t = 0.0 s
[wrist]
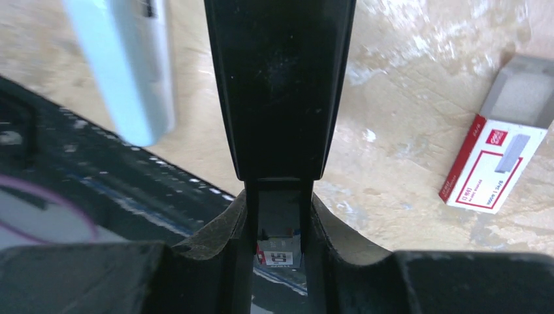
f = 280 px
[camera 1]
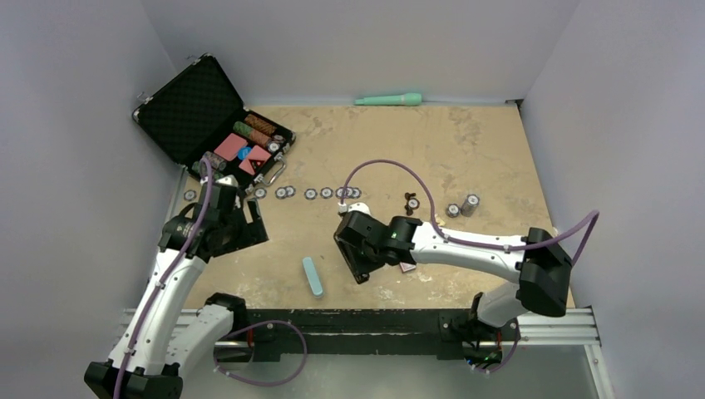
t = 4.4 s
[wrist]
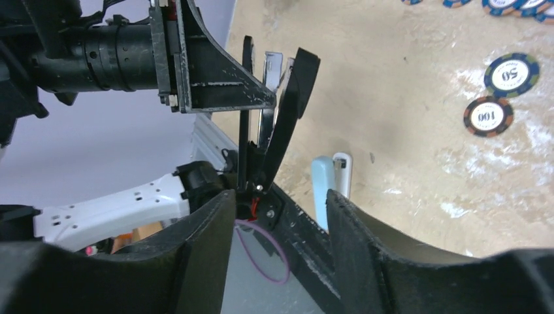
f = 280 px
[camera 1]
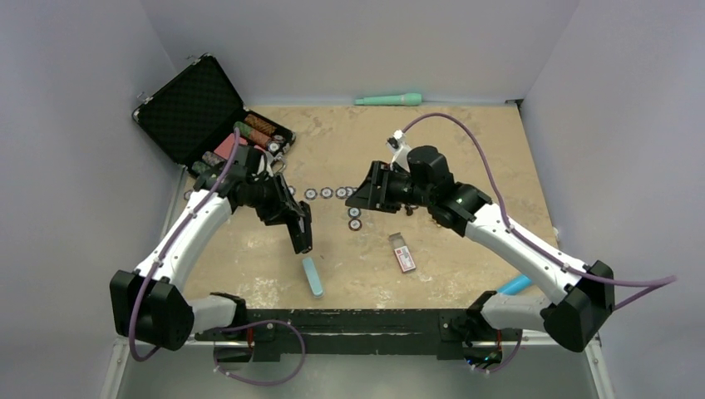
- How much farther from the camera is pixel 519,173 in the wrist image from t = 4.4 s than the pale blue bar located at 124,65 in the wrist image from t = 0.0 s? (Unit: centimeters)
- 9.3 cm
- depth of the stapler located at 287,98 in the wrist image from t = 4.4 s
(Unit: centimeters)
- about 27.3 cm
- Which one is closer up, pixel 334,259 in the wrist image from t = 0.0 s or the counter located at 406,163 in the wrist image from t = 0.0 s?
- pixel 334,259 in the wrist image from t = 0.0 s
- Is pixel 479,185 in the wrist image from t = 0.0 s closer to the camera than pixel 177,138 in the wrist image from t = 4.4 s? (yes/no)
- yes
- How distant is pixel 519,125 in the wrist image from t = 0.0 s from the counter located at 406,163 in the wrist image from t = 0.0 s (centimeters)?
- about 7.2 cm
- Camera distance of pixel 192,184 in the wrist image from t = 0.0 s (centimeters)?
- about 25.6 cm
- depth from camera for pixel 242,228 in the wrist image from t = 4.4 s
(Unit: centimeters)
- about 59.9 cm
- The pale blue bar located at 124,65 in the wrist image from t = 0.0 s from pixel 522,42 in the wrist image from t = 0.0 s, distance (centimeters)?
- about 23.8 cm
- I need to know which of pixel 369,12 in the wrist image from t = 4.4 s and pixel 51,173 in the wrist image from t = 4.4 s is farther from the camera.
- pixel 51,173 in the wrist image from t = 4.4 s
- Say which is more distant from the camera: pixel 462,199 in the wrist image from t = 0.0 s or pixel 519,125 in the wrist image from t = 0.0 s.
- pixel 462,199 in the wrist image from t = 0.0 s
